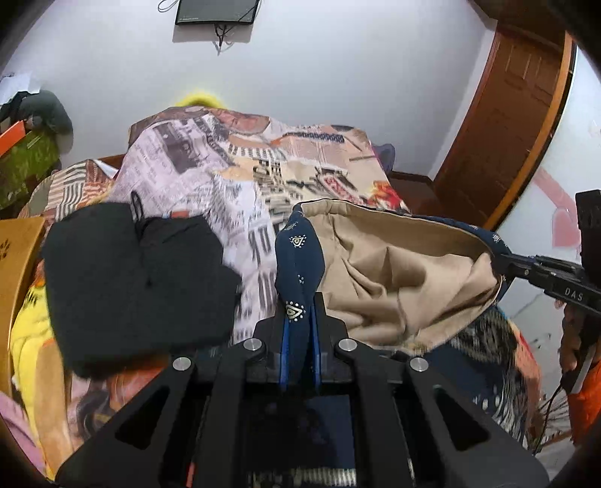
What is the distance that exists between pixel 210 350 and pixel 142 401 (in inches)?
7.02

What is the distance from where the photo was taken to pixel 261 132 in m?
0.595

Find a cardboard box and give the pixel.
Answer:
[19, 263]

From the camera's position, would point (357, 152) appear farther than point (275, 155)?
Yes

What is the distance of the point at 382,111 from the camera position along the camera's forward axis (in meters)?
1.403

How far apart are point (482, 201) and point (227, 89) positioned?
2040 millimetres

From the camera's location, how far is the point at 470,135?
1479 millimetres

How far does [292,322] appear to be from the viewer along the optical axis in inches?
3.72

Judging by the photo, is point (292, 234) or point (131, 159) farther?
point (131, 159)

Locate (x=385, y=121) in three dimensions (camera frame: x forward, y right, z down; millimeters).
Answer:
(1473, 631, -901)

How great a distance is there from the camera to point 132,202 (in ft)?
1.029

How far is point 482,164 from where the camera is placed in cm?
141.8

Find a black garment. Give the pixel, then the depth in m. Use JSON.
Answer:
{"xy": [139, 282], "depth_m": 0.223}

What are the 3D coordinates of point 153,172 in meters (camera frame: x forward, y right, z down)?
(0.368, -0.289, -0.136)

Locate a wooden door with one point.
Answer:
[507, 131]

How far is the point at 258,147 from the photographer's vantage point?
0.559 metres

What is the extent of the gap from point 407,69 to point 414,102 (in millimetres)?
292

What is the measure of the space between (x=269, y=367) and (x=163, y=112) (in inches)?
25.30

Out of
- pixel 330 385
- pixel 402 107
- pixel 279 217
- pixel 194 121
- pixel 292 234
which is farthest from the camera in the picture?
pixel 402 107

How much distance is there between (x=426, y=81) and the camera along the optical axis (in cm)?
124.0
